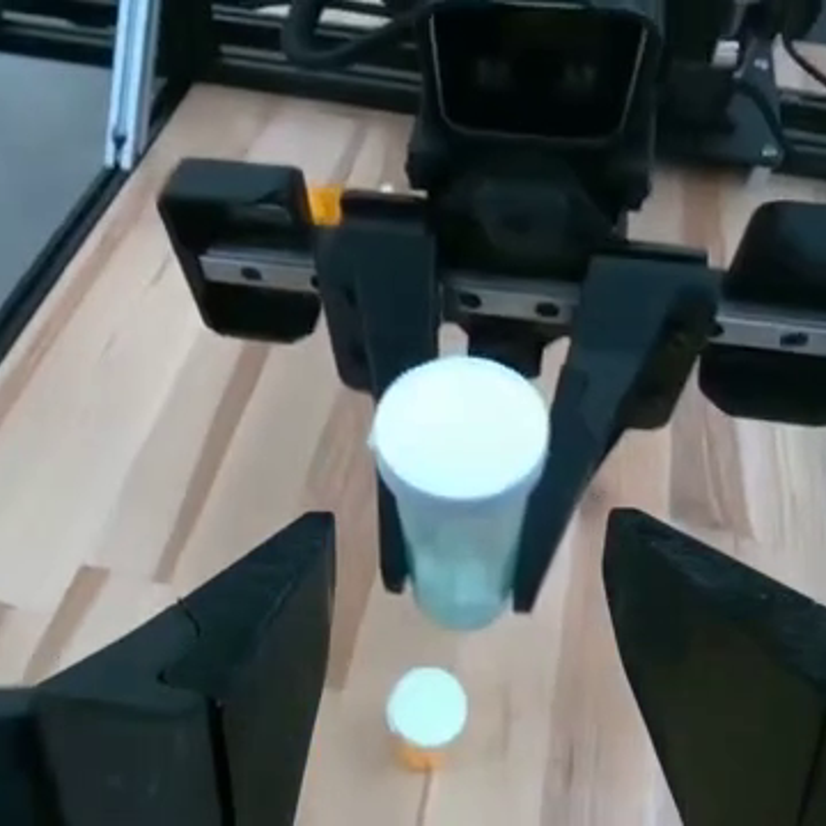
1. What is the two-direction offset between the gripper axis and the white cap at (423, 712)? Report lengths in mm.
4 mm to the left / 126 mm down
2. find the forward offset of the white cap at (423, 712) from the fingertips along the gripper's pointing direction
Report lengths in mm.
104 mm
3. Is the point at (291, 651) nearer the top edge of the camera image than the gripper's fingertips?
no
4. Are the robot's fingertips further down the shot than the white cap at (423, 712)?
no
